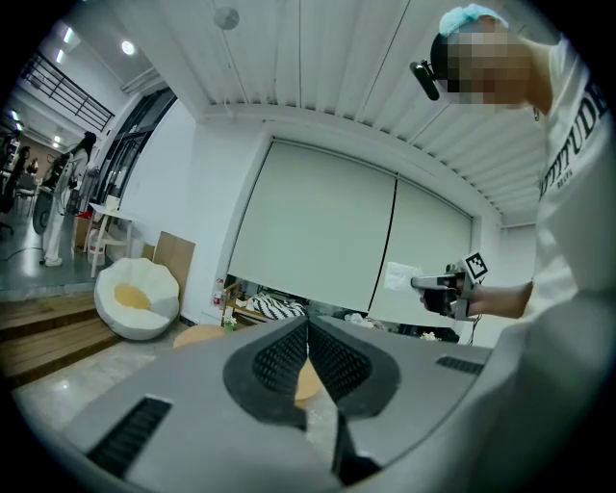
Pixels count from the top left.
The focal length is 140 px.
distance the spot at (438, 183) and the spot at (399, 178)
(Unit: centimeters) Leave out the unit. 62.8
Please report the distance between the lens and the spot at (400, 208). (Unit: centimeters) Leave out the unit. 172.5
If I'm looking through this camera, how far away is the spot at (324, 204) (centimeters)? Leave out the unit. 168.7
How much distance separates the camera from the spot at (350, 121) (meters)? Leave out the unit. 1.441
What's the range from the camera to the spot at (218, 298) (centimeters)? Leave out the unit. 141.2
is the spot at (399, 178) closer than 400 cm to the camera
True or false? true
